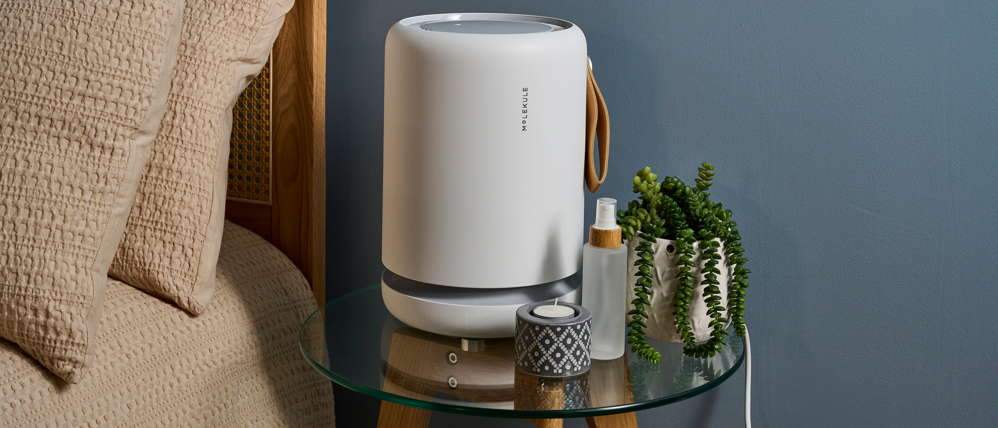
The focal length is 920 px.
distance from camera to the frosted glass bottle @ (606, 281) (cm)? Depth: 91.9 cm.
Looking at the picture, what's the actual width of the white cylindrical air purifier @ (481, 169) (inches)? Roughly 7.6 in.
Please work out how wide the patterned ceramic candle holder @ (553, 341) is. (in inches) Close to 2.7 in.
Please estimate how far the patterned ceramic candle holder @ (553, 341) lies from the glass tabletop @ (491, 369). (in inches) About 3.3 in, straight-line.
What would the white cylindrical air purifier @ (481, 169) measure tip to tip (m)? It comes to about 0.318 m.
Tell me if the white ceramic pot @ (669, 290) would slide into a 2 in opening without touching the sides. no
